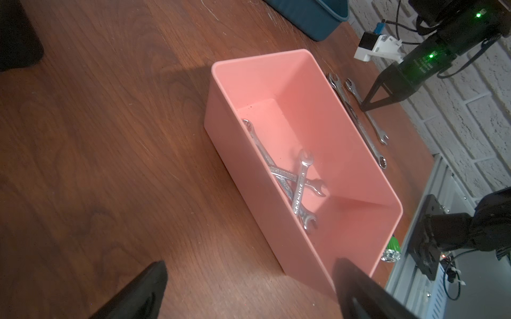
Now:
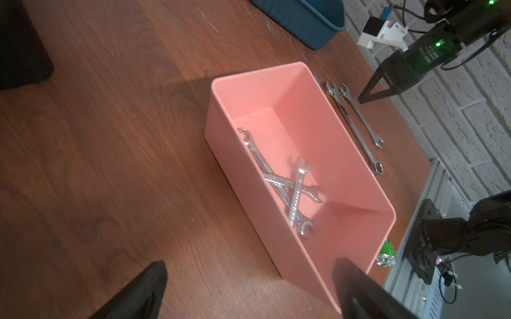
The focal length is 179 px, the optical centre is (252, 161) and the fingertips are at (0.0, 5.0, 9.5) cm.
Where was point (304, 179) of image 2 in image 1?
[307, 172]
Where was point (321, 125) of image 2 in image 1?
[325, 116]
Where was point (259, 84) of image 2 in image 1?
[261, 71]
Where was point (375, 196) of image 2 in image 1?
[381, 189]
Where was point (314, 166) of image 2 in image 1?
[317, 160]
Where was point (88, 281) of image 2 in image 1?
[81, 277]
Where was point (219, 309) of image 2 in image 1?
[220, 305]
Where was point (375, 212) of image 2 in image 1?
[381, 205]
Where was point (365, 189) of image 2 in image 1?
[371, 183]
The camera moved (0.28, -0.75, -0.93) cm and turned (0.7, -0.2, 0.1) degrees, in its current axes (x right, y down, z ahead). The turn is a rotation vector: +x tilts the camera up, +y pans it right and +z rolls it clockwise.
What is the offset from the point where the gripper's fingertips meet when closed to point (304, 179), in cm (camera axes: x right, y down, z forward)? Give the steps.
Match in image 1: (307, 172)
Lens distortion: small
With the camera's turn undone = (307, 172) rotated by (-0.7, 0.2, -0.1) degrees = (308, 174)
Parallax in y = 174 - 179 = -5 px, too small to triangulate
Depth by eye ≈ 29.5 cm
Right of the camera ≈ 8.6 cm
Down from the camera ≈ 2.8 cm
Offset = (right, down, depth) - fingertips = (8.6, 2.8, 29.5) - (0.0, 5.0, 9.5) = (8.6, -2.2, 20.0) cm
Between the fingers? no
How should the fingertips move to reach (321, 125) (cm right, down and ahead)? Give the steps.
Match in image 1: (325, 116)
Lens distortion: small
With the camera's turn undone = (325, 116) rotated by (-0.7, 0.2, -0.1) degrees = (325, 118)
Parallax in y = 118 - 125 = -7 px, too small to triangulate
Depth by eye ≈ 26.2 cm
Right of the camera ≈ 10.1 cm
Down from the camera ≈ -4.9 cm
Offset = (right, down, depth) - fingertips = (10.1, -4.9, 26.2) - (0.0, 5.0, 9.5) = (10.1, -9.9, 16.7) cm
Between the fingers? no
